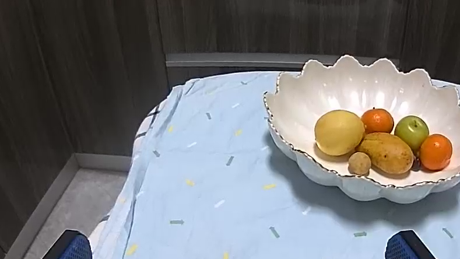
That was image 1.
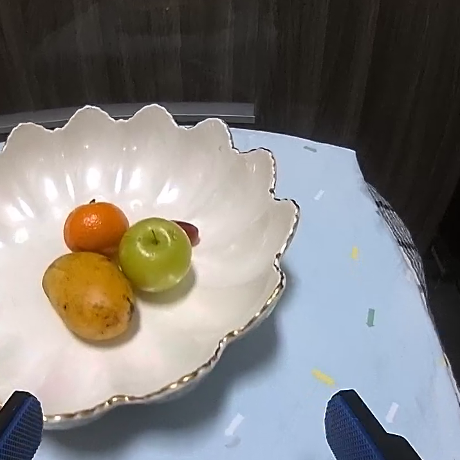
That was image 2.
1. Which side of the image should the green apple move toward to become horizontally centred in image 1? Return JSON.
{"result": "left"}
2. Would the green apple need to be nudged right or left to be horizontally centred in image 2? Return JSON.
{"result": "right"}
